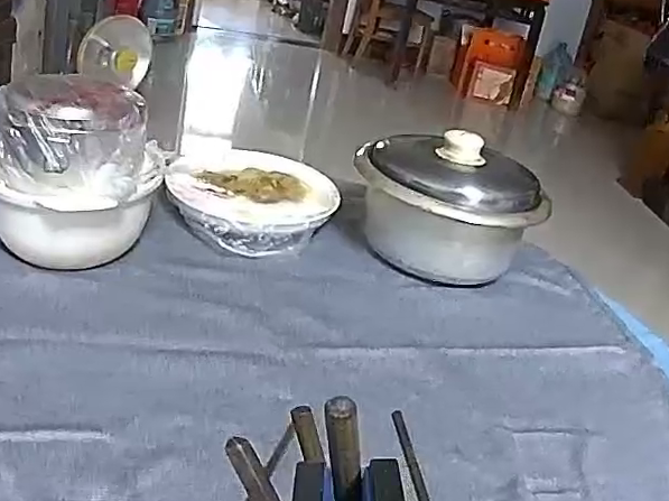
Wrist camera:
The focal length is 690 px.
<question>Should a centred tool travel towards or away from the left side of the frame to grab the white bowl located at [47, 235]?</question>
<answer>towards</answer>
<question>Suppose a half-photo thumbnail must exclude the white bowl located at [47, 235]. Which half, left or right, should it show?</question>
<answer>right</answer>
